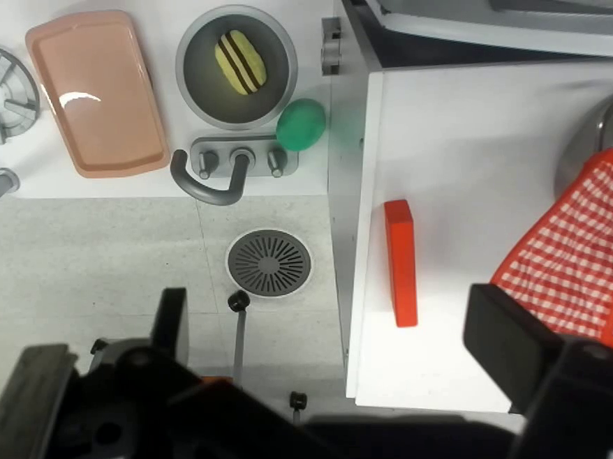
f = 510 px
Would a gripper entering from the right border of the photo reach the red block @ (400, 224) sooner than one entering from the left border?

yes

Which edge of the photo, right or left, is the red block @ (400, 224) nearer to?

right

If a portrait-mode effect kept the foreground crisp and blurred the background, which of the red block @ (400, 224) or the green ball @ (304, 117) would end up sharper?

the red block

